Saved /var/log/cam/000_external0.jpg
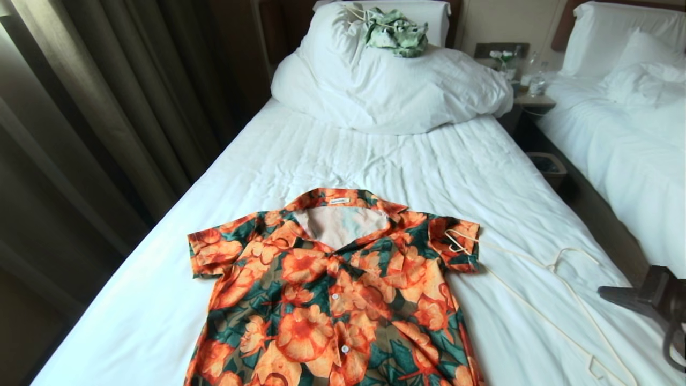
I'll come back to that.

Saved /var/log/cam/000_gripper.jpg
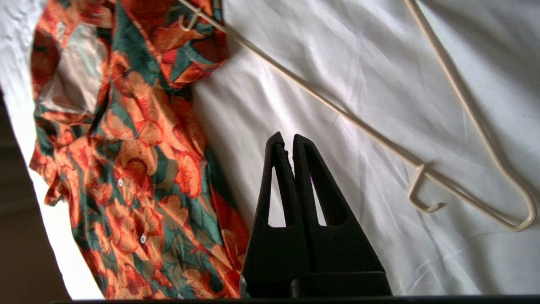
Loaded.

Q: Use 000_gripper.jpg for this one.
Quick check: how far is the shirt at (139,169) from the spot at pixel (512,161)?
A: 43.4cm
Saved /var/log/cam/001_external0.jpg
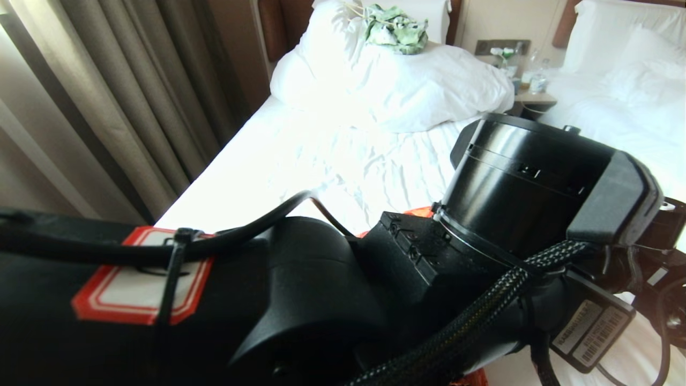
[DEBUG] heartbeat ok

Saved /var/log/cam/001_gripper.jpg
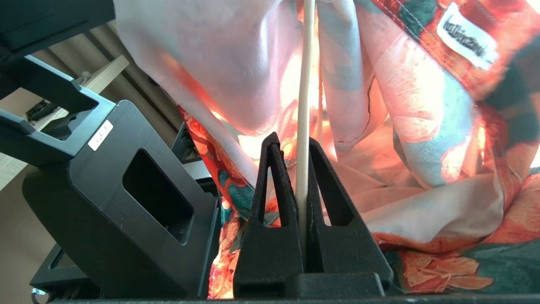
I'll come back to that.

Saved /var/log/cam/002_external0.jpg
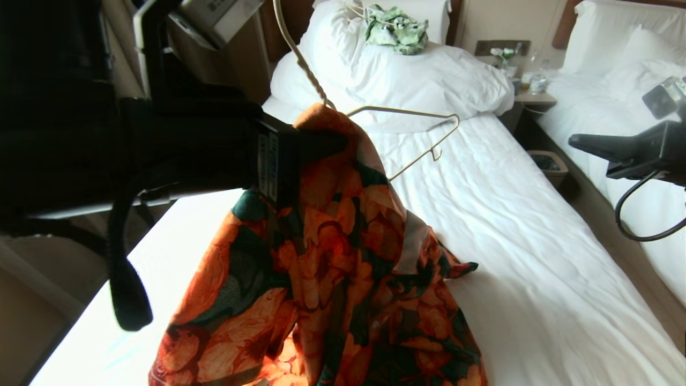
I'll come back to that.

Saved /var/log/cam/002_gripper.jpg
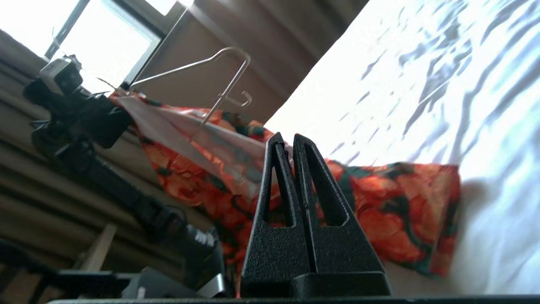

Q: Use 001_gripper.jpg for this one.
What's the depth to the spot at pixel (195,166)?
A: It's 58.3cm away.
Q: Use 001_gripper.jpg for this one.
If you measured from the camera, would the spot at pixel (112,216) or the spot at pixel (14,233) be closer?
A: The spot at pixel (112,216) is nearer.
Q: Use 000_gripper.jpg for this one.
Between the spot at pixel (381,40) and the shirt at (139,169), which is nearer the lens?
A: Looks like the spot at pixel (381,40).
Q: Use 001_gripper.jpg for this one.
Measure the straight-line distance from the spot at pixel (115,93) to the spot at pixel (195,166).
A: About 147.6cm apart.
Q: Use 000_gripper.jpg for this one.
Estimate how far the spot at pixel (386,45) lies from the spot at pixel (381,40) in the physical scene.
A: My estimate is 0.5cm.
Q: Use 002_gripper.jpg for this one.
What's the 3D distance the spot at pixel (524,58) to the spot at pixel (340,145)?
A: I get 32.7cm.
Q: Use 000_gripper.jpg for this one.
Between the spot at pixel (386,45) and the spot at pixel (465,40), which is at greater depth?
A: I'd go with the spot at pixel (386,45).
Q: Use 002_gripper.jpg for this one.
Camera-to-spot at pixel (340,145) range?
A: It's roughly 60.6cm from the lens.
